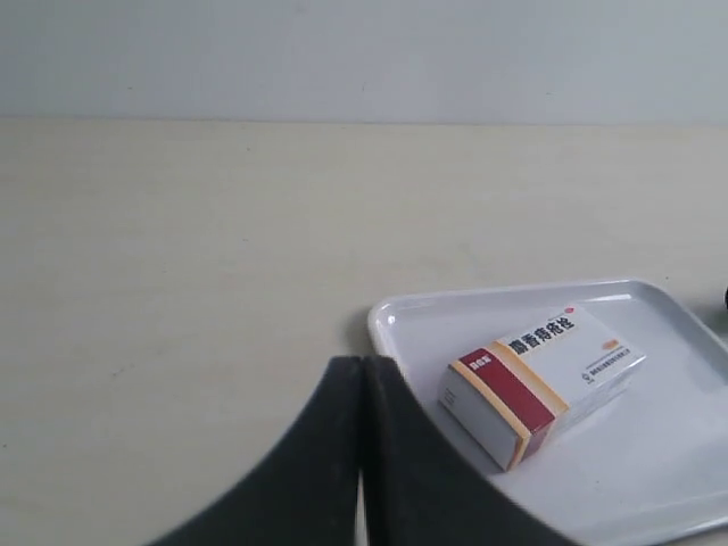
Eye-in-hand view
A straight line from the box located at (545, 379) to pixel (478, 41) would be 0.443 m long.
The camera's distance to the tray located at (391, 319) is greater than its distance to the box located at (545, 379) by 0.083 m.
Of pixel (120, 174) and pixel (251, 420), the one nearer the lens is pixel (251, 420).
